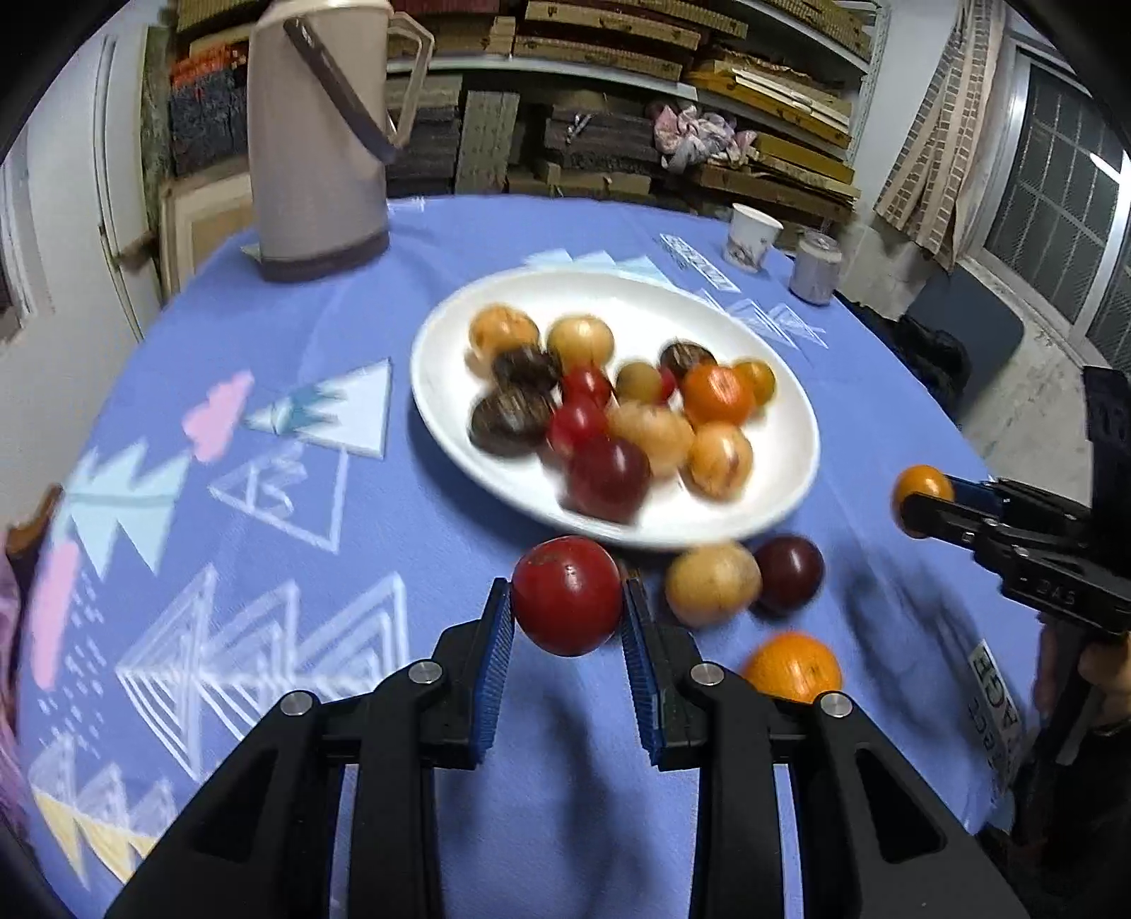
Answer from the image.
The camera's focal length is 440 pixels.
A crop window is centered on the orange-yellow tomato at (920, 480). To re-center it on the red fruit at (567, 582), which way should it slide, left or right?
(a) right (b) left
(b) left
A vertical line starts at the photo's centre and slides sideways. To reach a side edge without ever crossing the paper cup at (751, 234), which way should it slide, left or right?
(a) left (b) right
(a) left
Suppose a gust pushed the red fruit at (567, 582) leftward in the camera's view. Would that bring it nearer to the orange-yellow tomato at (920, 480) side to side?
(a) yes (b) no
(b) no
Say the paper cup is blown leftward. Does it drift toward the middle or the edge of the image?
(a) the middle (b) the edge
(a) the middle
Pulled directly away from the camera, would the paper cup lead the way ahead of the orange-yellow tomato at (920, 480)?
(a) no (b) yes
(b) yes
